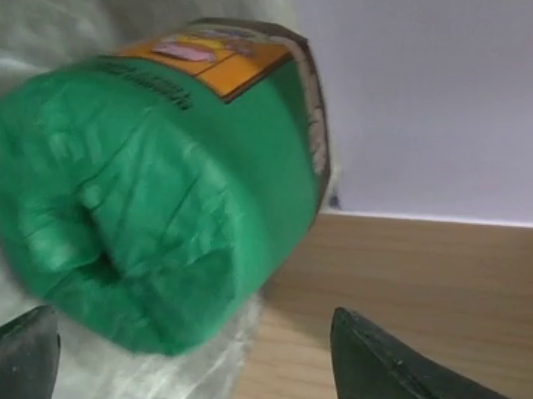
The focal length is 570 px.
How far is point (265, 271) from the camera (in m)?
0.209
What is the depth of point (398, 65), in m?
0.477
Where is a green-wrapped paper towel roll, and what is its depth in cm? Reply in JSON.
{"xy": [159, 170], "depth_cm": 17.5}
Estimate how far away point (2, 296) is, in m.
0.233
